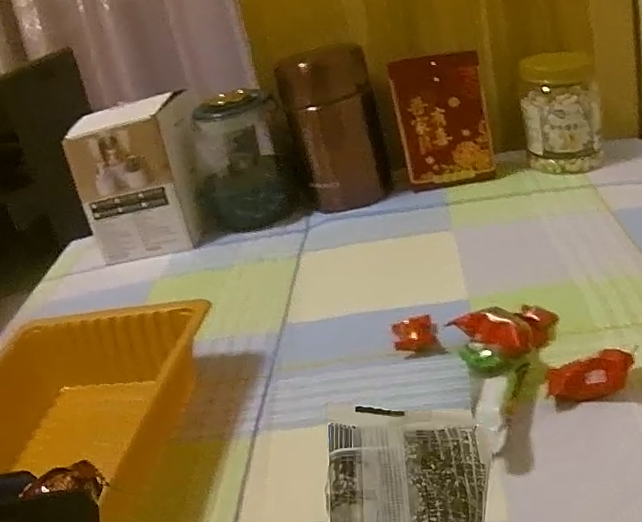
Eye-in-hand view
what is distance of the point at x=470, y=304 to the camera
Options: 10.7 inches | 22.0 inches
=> 22.0 inches
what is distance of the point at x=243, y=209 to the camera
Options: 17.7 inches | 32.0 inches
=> 32.0 inches
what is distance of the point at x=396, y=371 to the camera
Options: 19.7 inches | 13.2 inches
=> 19.7 inches
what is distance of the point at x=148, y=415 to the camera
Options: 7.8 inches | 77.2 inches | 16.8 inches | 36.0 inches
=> 16.8 inches
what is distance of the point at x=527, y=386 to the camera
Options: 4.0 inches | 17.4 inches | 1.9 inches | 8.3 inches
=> 17.4 inches
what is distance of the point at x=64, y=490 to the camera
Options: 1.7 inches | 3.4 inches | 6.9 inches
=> 6.9 inches
